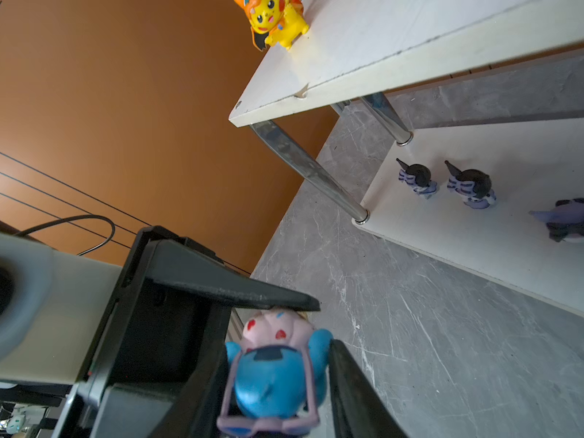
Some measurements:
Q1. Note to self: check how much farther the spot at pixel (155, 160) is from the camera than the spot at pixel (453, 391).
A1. Depth difference is 294 mm.

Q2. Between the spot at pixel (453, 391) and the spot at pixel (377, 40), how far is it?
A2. Roughly 378 mm in a straight line.

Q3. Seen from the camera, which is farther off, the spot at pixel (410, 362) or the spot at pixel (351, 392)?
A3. It's the spot at pixel (410, 362).

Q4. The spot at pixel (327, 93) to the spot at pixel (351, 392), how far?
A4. They're about 139 mm apart.

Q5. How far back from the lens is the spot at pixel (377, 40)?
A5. 117 mm, roughly.

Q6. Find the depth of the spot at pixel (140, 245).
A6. About 132 mm.

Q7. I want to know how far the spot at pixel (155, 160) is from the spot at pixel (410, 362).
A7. About 667 mm apart.

